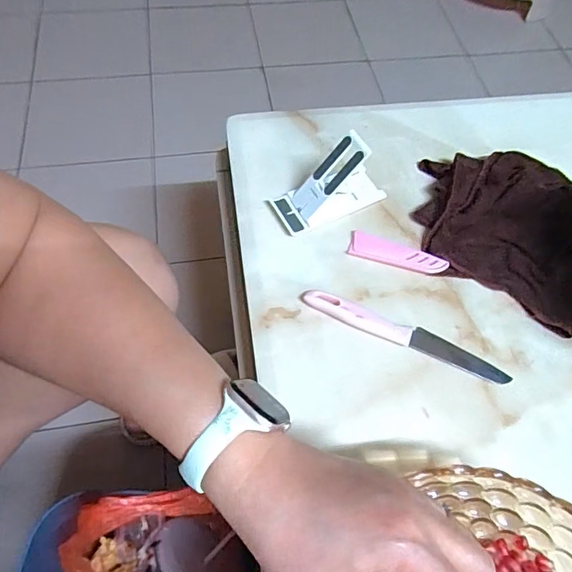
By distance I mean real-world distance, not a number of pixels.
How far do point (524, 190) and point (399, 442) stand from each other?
11.34 inches

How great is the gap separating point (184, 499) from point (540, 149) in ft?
1.803

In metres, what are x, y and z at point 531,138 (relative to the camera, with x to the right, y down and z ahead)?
(0.296, -0.179, 0.556)

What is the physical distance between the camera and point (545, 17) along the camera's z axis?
1.422 m

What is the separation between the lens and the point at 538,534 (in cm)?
31.6

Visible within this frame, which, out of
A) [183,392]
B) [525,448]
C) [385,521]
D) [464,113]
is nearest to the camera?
[385,521]

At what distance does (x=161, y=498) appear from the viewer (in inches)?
16.44

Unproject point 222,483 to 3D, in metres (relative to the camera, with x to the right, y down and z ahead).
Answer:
(-0.033, 0.103, 0.241)

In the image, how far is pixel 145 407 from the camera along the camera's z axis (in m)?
0.260

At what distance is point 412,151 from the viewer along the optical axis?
54.0 centimetres

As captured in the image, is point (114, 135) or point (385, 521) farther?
point (114, 135)

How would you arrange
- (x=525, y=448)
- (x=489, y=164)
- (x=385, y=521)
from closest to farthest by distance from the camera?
(x=385, y=521), (x=525, y=448), (x=489, y=164)

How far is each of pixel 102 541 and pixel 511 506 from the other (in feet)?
1.683

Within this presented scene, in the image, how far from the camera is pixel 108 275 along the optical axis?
29.1 centimetres

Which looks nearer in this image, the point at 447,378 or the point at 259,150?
the point at 447,378

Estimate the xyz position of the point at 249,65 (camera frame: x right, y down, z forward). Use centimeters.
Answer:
(-10.2, -62.1, 129.8)

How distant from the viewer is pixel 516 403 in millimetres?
403

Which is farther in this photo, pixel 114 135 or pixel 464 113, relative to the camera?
pixel 114 135

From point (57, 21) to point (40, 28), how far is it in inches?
2.21

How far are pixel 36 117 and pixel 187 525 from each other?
4.191ft

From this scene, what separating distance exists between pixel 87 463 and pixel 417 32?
1.647 metres

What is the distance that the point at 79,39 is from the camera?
130.8 cm

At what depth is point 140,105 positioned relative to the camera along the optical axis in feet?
4.436
